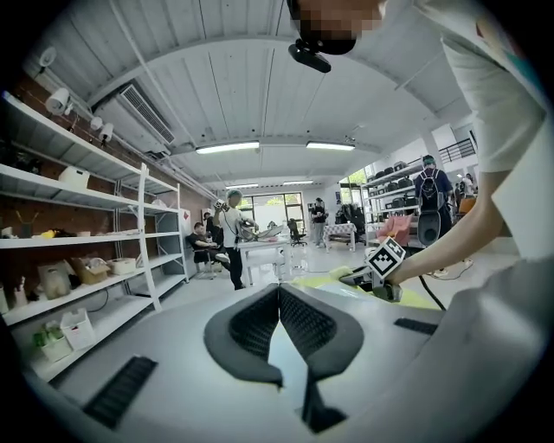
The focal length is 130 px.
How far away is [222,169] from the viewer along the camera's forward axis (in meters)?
3.713

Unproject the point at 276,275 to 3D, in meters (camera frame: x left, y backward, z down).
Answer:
(-0.003, -2.379, 1.058)

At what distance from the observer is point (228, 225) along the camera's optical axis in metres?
1.653

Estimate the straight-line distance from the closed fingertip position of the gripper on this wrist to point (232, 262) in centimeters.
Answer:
173.9

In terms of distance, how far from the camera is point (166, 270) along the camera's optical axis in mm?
2054

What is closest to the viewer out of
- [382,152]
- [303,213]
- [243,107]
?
[243,107]

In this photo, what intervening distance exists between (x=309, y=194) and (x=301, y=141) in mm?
2628

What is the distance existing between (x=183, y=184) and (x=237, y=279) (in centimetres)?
345.8

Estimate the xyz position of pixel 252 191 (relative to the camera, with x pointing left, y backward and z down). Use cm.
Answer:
(91.2, -484.2, -108.8)

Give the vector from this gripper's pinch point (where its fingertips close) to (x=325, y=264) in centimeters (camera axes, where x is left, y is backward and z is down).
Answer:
(-104.8, -255.2, 90.7)

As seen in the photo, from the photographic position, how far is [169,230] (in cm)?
214.9

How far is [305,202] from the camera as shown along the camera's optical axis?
16.293 feet

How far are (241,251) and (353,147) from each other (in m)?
3.072

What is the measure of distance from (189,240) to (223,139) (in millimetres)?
2196

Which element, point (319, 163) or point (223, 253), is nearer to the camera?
point (223, 253)

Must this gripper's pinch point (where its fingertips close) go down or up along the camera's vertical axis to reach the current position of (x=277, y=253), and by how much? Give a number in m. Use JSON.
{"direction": "down", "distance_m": 0.421}

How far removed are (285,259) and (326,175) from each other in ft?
13.520

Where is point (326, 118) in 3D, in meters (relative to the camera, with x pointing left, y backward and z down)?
(-0.951, -2.008, -1.936)

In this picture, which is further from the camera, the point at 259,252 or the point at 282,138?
the point at 282,138

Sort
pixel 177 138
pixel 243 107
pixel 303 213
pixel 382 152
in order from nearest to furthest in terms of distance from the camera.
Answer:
pixel 243 107 < pixel 177 138 < pixel 382 152 < pixel 303 213

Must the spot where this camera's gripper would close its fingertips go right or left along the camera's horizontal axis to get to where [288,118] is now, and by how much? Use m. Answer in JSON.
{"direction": "right", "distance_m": 0.215}

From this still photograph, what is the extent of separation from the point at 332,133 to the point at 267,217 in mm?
3407

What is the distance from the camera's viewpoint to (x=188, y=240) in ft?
7.727

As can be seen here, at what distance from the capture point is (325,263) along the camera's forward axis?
269.2cm

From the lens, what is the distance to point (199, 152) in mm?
2067

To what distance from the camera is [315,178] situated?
16.158 ft

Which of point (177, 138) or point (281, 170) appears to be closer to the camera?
point (177, 138)
